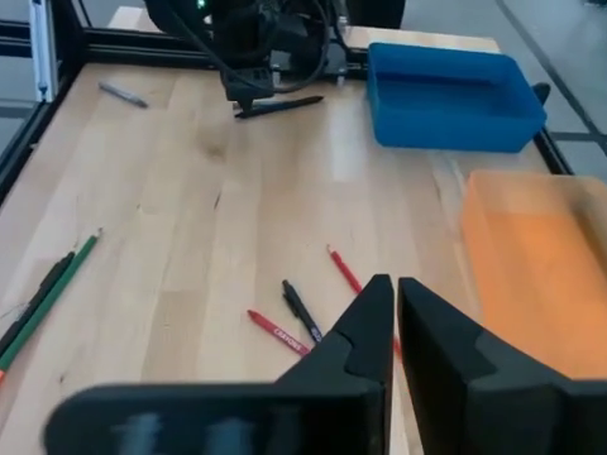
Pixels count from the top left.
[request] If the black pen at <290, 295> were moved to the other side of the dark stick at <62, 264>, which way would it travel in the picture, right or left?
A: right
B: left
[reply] B
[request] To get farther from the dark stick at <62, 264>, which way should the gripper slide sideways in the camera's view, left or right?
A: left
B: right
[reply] B
